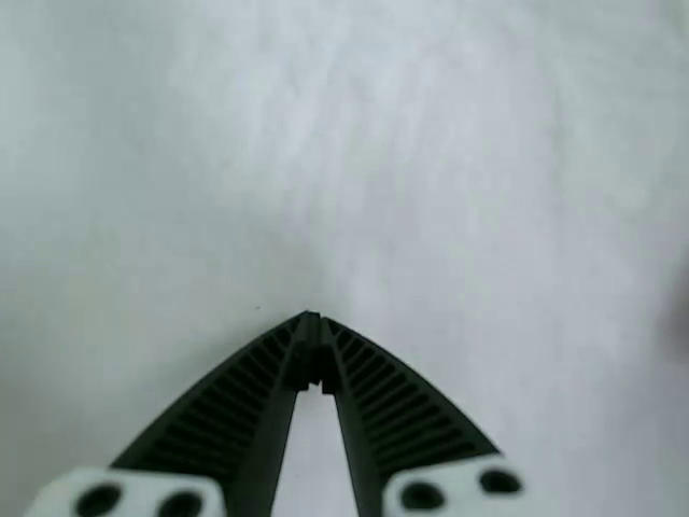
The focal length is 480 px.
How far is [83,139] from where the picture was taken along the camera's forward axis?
13.6 cm

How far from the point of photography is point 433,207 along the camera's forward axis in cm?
12.7

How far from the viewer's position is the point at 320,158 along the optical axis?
130mm

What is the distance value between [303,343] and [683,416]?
9.9cm

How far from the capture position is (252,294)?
0.134m

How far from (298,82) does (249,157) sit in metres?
0.024

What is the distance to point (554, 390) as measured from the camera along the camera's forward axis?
0.415 ft

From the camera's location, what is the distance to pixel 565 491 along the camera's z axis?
0.128 m

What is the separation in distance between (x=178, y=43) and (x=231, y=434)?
10.3 cm

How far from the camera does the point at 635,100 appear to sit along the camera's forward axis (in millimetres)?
121

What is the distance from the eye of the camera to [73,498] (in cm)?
7.0

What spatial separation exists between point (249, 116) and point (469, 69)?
0.193 ft

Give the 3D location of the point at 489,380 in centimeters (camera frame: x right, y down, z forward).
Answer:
(3.8, 3.2, 12.8)

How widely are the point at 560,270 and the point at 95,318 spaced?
5.02 inches

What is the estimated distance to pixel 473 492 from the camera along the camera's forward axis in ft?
0.238

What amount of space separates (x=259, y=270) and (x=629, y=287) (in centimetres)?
9.6

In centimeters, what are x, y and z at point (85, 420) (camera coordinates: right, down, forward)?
(-7.5, 4.7, 14.1)

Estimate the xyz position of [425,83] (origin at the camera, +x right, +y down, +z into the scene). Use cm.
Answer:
(2.1, -4.5, 12.6)
